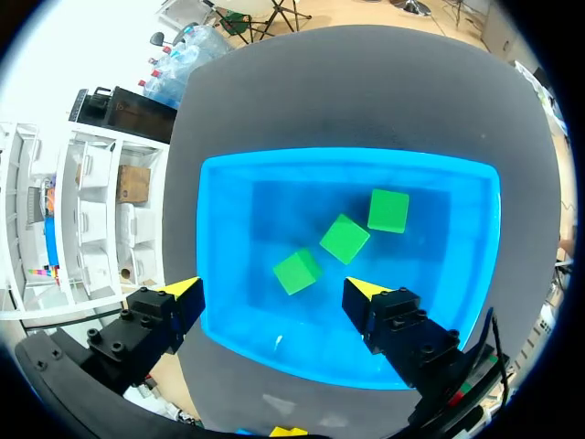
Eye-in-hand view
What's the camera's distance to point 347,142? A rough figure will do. 174 mm.
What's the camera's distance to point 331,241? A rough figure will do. 144 mm.
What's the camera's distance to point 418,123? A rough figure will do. 142 mm.
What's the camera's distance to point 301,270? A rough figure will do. 155 mm.
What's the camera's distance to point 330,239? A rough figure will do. 145 mm.
